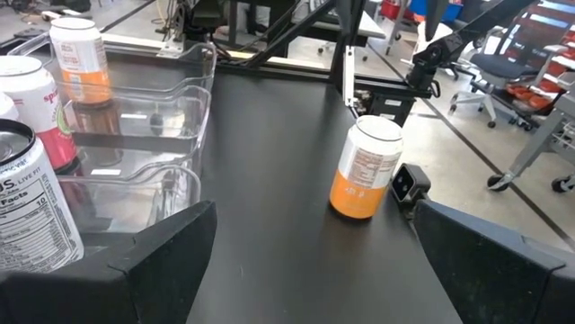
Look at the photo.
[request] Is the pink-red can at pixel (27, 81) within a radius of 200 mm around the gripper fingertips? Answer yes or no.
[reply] no
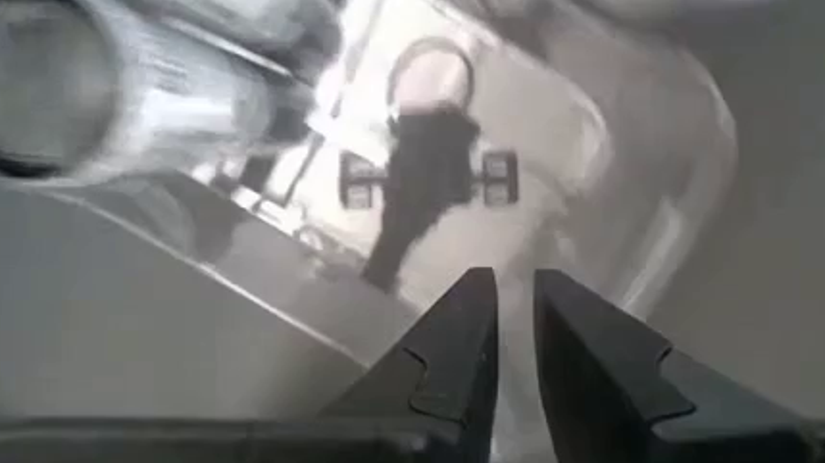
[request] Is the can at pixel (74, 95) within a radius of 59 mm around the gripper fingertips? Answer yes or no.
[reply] no
